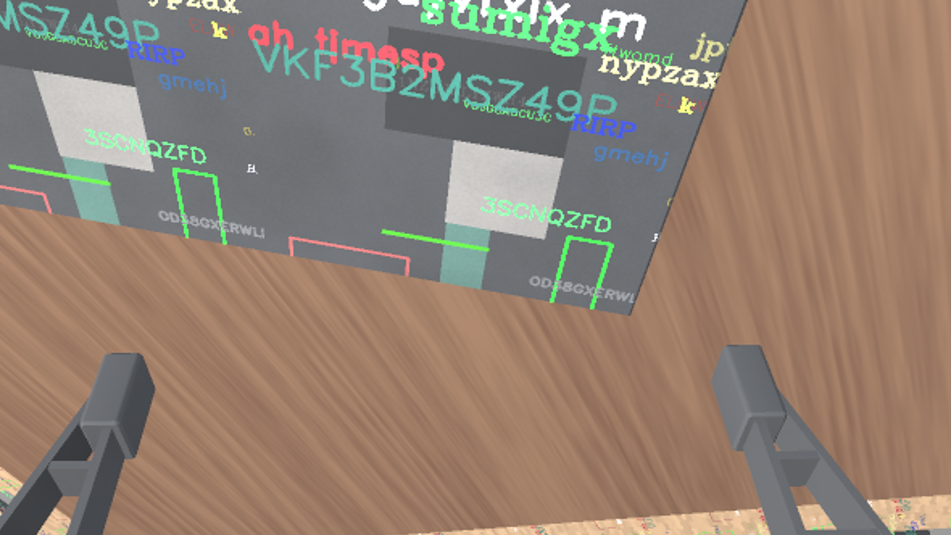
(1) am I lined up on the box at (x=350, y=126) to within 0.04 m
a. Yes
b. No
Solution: a
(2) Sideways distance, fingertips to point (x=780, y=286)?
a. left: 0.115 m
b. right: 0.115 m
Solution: b
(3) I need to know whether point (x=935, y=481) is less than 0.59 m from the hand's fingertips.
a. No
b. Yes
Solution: b
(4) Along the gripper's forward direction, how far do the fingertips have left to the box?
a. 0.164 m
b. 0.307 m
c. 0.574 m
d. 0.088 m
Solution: d
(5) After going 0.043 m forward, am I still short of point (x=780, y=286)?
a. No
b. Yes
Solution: b
